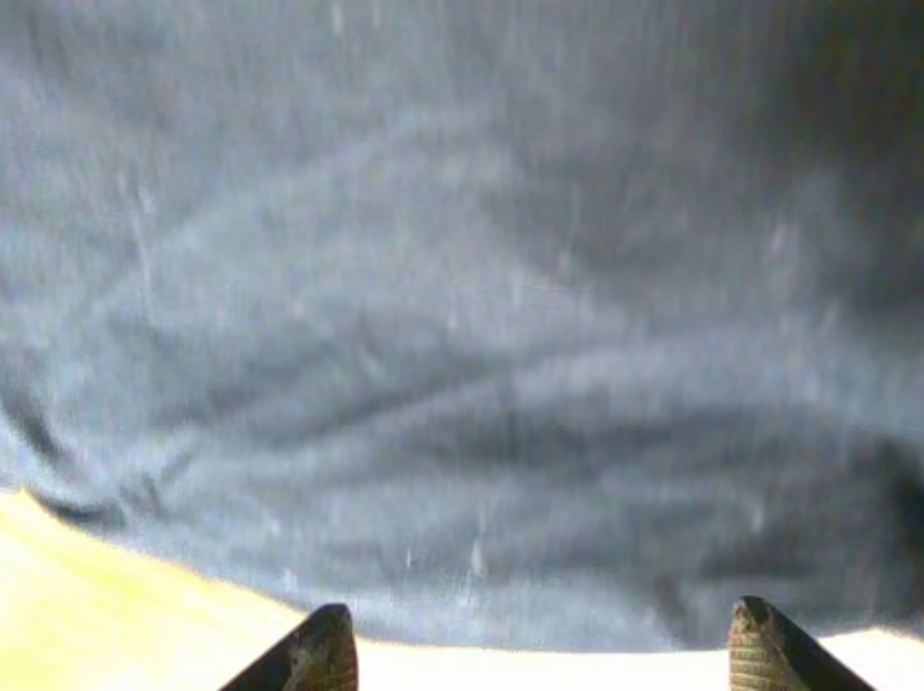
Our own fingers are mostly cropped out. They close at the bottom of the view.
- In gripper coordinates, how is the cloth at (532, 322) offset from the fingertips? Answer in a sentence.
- Expressed in the hand's own frame, the displacement to the cloth at (532, 322) is 0.2 centimetres left, 2.1 centimetres up and 7.5 centimetres forward.
